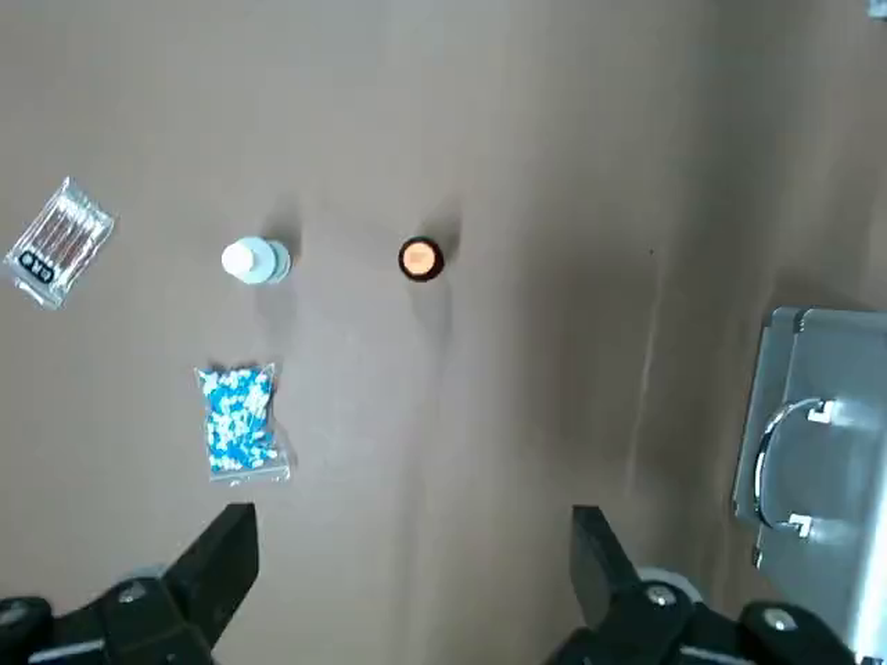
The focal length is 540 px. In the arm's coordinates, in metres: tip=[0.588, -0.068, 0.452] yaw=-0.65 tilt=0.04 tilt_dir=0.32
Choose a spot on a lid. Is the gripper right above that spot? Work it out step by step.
Lid: at (819, 457)
Where the gripper would land: (435, 348)
Offset right in the picture ≈ 0.309 m
Offset up in the picture ≈ -0.069 m
Picture right, in the arm's axes = (cos(yaw), sin(yaw)) = (cos(-0.65), sin(-0.65)) = (0.796, -0.605)
Picture up, in the arm's axes = (-sin(yaw), cos(yaw)) = (0.605, 0.796)
Move = offset right × picture right + offset up × picture up = 0.309 × (0.796, -0.605) + (-0.069) × (0.605, 0.796) = (0.204, -0.242) m
Goal = tip + move = (0.588, -0.068) + (0.204, -0.242) = (0.792, -0.310) m
Distance to move = √(0.204² + (-0.242)²) = 0.317 m
Lined up (within 0.02 m)? 0.317 ≥ 0.02, so no
